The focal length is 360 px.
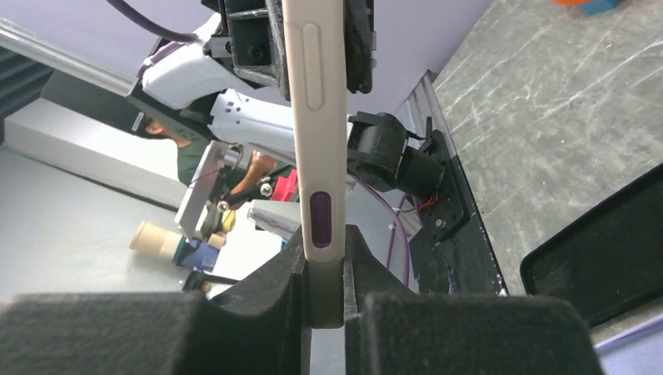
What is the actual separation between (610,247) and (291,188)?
4.150 feet

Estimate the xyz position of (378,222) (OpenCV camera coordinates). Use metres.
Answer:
(0.086, 0.062, 0.652)

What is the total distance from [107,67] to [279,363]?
847mm

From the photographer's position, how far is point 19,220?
267.8cm

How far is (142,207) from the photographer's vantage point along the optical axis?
315.9cm

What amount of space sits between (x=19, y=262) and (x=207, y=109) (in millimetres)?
2844

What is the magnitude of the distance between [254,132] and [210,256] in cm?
258.3

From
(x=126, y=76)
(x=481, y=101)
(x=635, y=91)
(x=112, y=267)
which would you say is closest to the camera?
(x=635, y=91)

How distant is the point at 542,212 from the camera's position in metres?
0.331

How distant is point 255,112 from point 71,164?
3.309 m

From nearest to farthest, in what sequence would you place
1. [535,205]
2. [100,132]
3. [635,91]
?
1. [635,91]
2. [535,205]
3. [100,132]

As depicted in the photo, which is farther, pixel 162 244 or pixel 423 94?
pixel 162 244

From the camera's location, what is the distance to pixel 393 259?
1.801 feet

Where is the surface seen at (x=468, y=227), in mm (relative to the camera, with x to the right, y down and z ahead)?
(162, 47, 419)

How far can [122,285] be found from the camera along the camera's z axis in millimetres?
2655

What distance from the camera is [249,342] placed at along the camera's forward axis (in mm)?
50

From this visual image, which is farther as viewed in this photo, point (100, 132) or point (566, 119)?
point (100, 132)

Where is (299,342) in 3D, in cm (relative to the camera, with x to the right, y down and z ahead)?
(-0.8, 4.0, 9.3)

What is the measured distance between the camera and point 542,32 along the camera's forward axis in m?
0.428

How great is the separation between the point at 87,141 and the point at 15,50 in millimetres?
2690

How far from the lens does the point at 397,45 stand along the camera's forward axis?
0.678 meters

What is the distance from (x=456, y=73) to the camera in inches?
23.66
